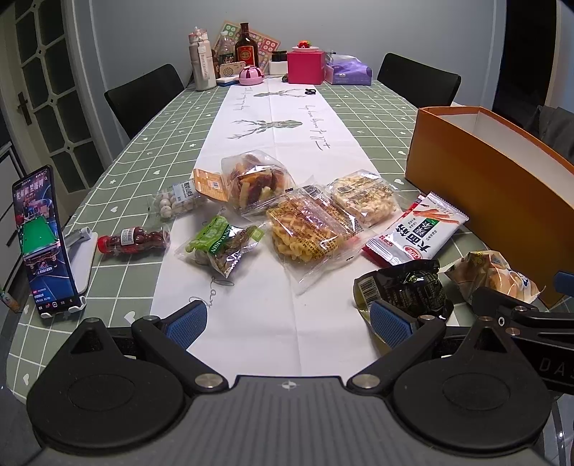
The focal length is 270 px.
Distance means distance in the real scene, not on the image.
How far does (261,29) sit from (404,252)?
1144 millimetres

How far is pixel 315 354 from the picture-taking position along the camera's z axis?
206 millimetres

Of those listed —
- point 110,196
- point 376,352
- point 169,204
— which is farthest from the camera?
point 110,196

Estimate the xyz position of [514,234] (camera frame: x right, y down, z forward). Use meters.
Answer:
(0.267, -0.006, 0.233)

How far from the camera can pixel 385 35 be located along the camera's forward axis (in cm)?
91.5

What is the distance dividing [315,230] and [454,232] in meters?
0.17

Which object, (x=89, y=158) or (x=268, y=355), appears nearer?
(x=268, y=355)

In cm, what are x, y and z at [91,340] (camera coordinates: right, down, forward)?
(-6.9, 3.5, 7.0)

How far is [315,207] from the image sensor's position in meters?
0.29

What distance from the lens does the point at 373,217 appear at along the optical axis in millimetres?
304

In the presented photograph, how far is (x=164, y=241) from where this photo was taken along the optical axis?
28.6cm

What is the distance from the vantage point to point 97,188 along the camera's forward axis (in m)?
0.41

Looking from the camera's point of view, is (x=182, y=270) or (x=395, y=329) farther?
(x=182, y=270)

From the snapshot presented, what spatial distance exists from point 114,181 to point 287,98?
520 mm

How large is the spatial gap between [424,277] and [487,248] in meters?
0.15

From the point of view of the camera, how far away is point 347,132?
1.659 feet

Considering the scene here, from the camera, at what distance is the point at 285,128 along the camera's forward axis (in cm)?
52.7

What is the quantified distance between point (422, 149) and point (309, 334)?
0.29m

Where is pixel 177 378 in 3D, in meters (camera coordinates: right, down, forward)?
(-0.031, 0.039, 0.063)

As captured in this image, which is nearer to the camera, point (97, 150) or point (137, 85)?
point (137, 85)

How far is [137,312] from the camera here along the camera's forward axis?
235 millimetres

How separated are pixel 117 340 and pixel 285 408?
6.8 cm

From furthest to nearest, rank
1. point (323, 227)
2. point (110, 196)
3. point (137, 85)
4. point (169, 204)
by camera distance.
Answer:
1. point (137, 85)
2. point (110, 196)
3. point (169, 204)
4. point (323, 227)
